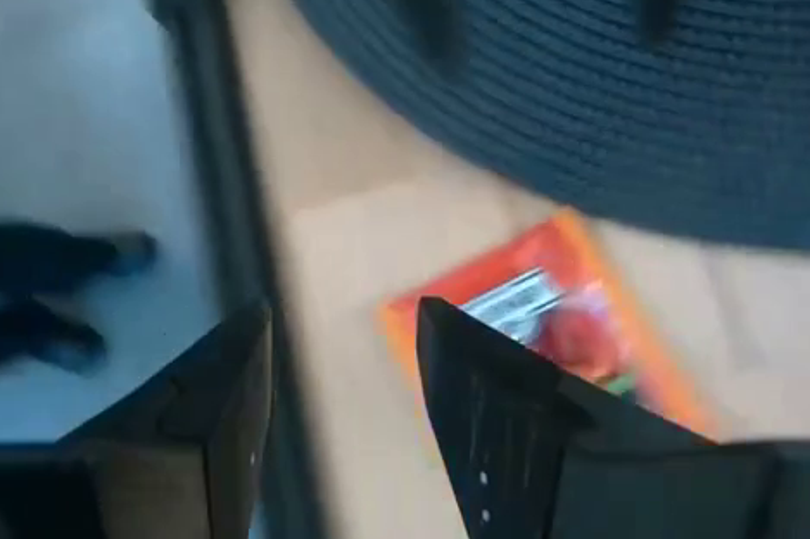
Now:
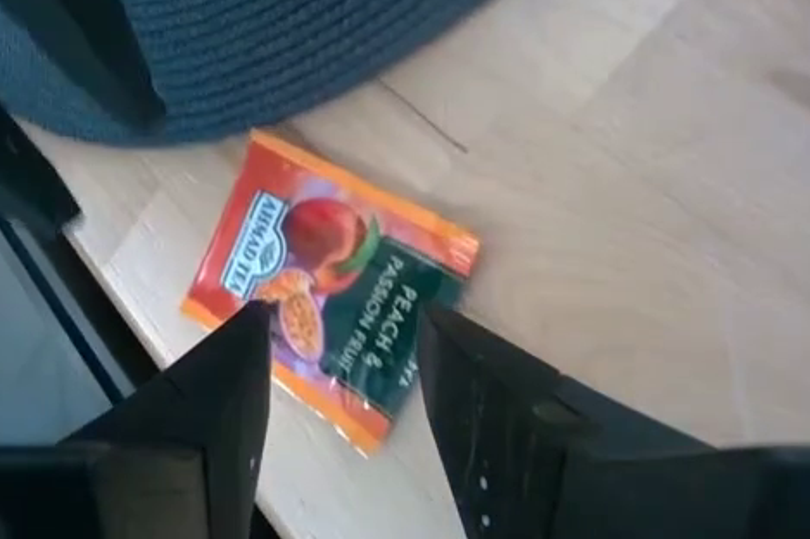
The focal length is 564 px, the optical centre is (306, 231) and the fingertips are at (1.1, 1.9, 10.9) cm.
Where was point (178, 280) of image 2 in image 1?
[379, 281]
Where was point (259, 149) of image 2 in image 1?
[558, 232]
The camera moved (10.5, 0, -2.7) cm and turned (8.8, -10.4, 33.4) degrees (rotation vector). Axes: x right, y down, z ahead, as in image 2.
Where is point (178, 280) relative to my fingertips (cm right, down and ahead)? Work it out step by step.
Same point in image 1: (379, 281)
Lens distortion: small
Corrected for the turn = (379, 281) rotated by (-8.8, 10.4, -33.4) degrees = (526, 287)
Parallax in x = 526 - 178 = 348 px
Pixels from centre = 526 - 306 = 220 px
Depth = (focal length * move right - pixels from centre * move ahead) / parallax = (564 * 10.5 - 220 * (-2.7)) / 348 = (5922 - (-594)) / 348 = 6516 / 348 = 18.7 cm
Right of the camera = (x - centre x) * depth / focal length = (178 - 306) * 18.7 / 564 = -4.2 cm
Down from the camera = (y - centre y) * depth / focal length = (280 - 231) * 18.7 / 564 = 1.6 cm
Offset = (right, down, depth) - fingertips = (-4.2, 1.6, 18.7) - (1.1, 1.9, 10.9) = (-5.3, -0.3, 7.8) cm
Between the fingers? no
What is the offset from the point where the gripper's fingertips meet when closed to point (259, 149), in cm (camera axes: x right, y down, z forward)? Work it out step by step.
Same point in image 1: (558, 232)
Lens distortion: small
Corrected for the turn = (558, 232) rotated by (-8.8, 10.4, -33.4) degrees = (663, 135)
Parallax in x = 663 - 259 = 404 px
Pixels from centre = 663 - 306 = 357 px
Depth = (focal length * move right - pixels from centre * move ahead) / parallax = (564 * 10.5 - 357 * (-2.7)) / 404 = (5922 - (-963.9)) / 404 = 6885.9 / 404 = 17.0 cm
Right of the camera = (x - centre x) * depth / focal length = (259 - 306) * 17.0 / 564 = -1.4 cm
Down from the camera = (y - centre y) * depth / focal length = (149 - 231) * 17.0 / 564 = -2.5 cm
Offset = (right, down, depth) - fingertips = (-1.4, -2.5, 17.0) - (1.1, 1.9, 10.9) = (-2.5, -4.4, 6.1) cm
Between the fingers? no
